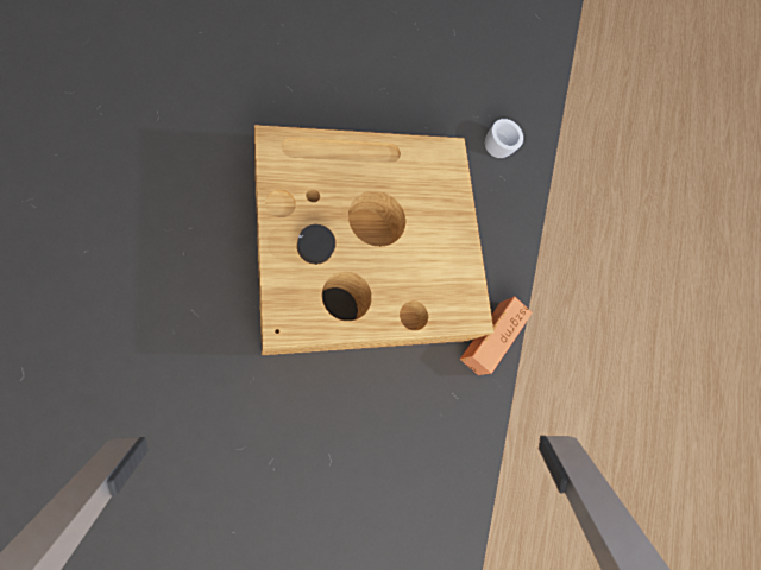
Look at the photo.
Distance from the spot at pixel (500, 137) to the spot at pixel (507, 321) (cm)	23 centimetres
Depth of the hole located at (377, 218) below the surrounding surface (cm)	5 centimetres
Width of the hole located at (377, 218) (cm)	5 centimetres
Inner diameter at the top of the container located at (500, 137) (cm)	3 centimetres
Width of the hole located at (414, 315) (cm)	3 centimetres
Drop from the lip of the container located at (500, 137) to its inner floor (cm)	2 centimetres
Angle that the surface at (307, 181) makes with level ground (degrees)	0 deg
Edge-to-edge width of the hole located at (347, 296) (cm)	4 centimetres
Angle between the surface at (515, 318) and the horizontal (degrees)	0 deg
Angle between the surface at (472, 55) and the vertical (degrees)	90 deg
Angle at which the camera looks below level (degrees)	69 deg
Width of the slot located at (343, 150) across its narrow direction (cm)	2 centimetres
